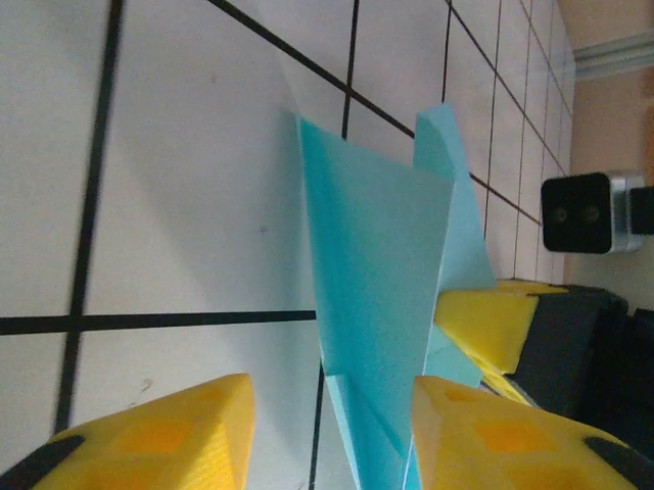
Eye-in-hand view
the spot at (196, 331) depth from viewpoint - 125 mm
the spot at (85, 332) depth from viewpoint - 100 mm
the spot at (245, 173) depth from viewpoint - 138 mm
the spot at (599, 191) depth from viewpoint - 197 mm
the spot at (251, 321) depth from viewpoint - 142 mm
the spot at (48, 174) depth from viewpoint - 93 mm
